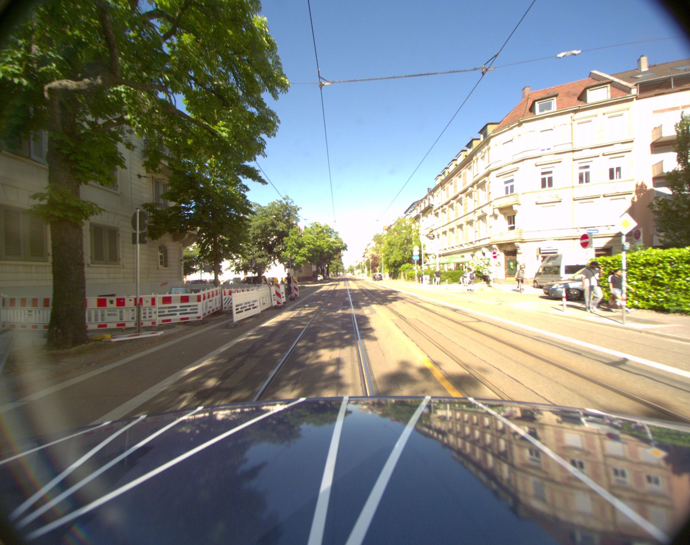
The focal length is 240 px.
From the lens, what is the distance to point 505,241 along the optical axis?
23.5 m

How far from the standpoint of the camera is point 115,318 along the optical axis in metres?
9.71

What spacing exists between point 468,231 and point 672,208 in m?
16.0

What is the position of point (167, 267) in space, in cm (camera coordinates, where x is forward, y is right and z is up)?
(1422, -1053, 44)

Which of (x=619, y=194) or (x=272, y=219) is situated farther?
(x=272, y=219)

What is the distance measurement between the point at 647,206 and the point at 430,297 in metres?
20.9

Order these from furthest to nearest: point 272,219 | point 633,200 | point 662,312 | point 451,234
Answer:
point 451,234 → point 272,219 → point 633,200 → point 662,312

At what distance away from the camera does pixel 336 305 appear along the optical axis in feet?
41.1

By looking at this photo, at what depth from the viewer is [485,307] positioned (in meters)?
11.6

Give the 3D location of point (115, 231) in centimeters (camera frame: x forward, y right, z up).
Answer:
(1077, -1026, 194)

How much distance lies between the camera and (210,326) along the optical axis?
880 centimetres

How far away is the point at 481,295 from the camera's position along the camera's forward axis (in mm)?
17864

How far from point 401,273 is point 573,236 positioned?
2429 cm

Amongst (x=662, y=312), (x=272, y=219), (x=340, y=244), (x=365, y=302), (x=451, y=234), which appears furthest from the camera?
(x=340, y=244)

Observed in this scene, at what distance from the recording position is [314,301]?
1521 centimetres

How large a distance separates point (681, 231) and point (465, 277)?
43.0ft

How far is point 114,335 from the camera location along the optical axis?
23.5 ft

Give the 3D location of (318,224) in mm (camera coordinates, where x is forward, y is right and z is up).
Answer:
(50077, -5691, 10500)

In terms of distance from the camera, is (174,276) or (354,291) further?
(354,291)

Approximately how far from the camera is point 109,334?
7097 mm

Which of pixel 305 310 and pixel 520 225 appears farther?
pixel 520 225

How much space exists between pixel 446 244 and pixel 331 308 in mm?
31763

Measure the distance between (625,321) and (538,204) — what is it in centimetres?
1887
